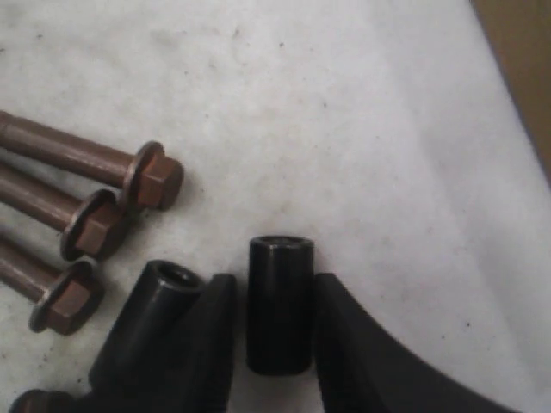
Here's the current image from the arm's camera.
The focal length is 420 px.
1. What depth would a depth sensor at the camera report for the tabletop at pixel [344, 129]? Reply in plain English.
Measured from the camera, the tabletop at pixel [344, 129] is 0.122 m away.
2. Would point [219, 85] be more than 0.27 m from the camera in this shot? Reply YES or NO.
NO
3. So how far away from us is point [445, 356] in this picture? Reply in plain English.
The range from the camera to point [445, 356] is 0.126 m.
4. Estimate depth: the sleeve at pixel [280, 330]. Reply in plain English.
The camera is separated from the sleeve at pixel [280, 330] by 0.108 m.
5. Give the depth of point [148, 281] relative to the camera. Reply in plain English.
Point [148, 281] sits 0.108 m from the camera.
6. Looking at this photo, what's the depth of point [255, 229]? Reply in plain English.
The image puts point [255, 229] at a depth of 0.122 m.
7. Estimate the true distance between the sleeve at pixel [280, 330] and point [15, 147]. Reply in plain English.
The segment joining the sleeve at pixel [280, 330] and point [15, 147] has a length of 0.083 m.
